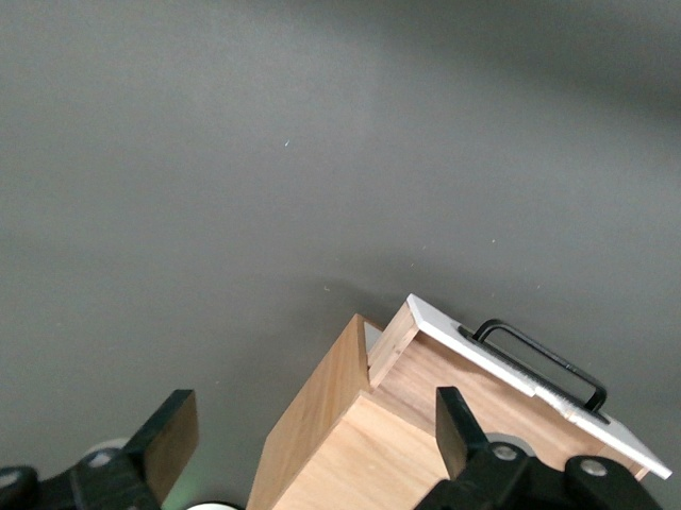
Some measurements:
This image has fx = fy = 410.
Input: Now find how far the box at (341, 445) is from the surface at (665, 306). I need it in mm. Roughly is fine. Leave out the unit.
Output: 511
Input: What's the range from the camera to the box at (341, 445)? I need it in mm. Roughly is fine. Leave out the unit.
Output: 405
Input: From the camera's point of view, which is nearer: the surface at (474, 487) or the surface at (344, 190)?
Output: surface at (474, 487)
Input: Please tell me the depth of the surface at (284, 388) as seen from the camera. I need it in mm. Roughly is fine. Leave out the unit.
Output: 629
